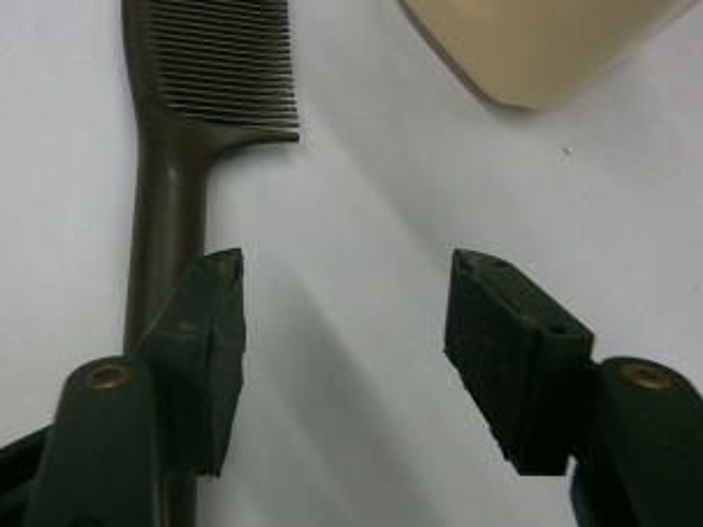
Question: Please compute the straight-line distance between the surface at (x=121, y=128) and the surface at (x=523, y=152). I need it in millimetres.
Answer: About 125 mm.

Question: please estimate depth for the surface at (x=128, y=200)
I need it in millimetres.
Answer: Roughly 137 mm from the viewpoint.

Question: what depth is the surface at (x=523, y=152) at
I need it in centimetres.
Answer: 16.8 cm, roughly.

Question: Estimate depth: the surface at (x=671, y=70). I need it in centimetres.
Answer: Maybe 19.0 cm.

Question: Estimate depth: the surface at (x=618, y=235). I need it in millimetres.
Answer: About 168 mm from the camera.

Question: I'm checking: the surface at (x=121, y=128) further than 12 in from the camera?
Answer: no

